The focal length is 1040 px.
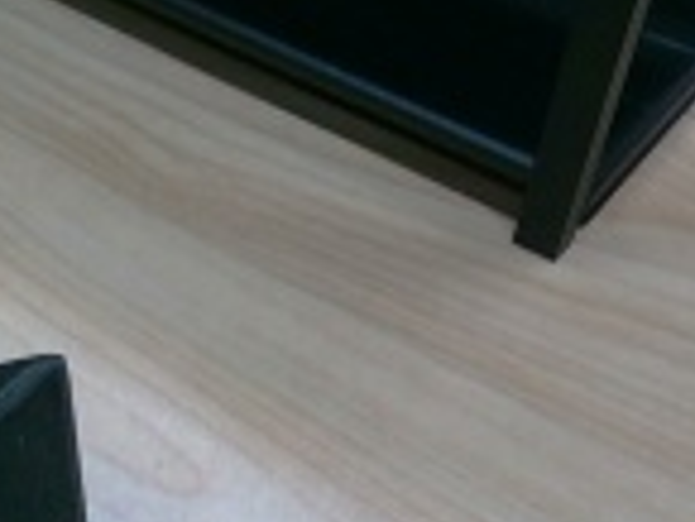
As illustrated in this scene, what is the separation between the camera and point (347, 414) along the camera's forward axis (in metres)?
0.146

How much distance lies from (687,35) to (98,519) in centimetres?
17.6

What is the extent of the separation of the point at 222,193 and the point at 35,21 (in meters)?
0.065

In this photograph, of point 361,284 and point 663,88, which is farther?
point 663,88

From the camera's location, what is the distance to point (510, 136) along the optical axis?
0.186 m

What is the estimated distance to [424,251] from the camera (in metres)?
0.177

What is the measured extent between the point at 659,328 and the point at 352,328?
2.03 inches

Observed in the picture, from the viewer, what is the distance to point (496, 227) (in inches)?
7.27

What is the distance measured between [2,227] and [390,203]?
0.063 m

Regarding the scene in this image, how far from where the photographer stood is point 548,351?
0.160 meters

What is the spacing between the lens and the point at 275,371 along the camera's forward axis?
151 mm

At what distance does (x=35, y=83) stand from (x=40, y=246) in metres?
0.048

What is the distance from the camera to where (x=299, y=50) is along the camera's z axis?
20.5 cm

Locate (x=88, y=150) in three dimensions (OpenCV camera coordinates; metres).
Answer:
(-0.043, -0.019, 0.187)

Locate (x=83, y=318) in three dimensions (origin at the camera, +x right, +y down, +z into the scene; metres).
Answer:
(-0.037, 0.009, 0.155)

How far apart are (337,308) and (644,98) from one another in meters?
0.089

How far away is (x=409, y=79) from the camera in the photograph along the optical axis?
20.0 centimetres

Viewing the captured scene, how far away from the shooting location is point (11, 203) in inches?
6.85

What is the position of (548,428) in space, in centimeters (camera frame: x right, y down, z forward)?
(2.9, 2.4, 14.7)
